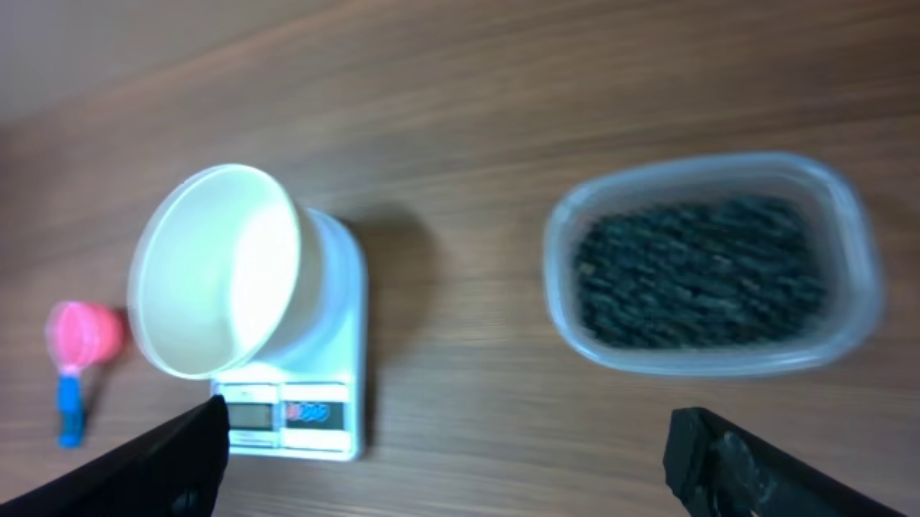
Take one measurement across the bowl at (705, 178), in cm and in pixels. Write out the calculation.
Actual size ≈ 12.2 cm
Edge pixels: (703, 157), (721, 375)
Size in the image = √((721 - 703)² + (375 - 157)²) = 219 px
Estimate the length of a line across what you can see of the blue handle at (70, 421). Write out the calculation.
Actual size ≈ 7.7 cm
Edge pixels: (70, 376), (70, 447)
Size in the image = 447 - 376 = 71 px
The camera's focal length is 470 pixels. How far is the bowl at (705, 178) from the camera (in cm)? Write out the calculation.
Distance from the camera = focal length × actual size / size in the image = 470 × 12.2 / 219 = 26.2 cm
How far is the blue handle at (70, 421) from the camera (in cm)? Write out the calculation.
Distance from the camera = focal length × actual size / size in the image = 470 × 7.7 / 71 = 51.0 cm
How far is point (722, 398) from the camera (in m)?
0.300
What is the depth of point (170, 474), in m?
0.076
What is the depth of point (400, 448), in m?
0.374
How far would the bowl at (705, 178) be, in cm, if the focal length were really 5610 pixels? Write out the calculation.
Distance from the camera = focal length × actual size / size in the image = 5610 × 12.2 / 219 = 312.5 cm
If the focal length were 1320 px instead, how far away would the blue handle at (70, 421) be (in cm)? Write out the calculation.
Distance from the camera = focal length × actual size / size in the image = 1320 × 7.7 / 71 = 143.2 cm
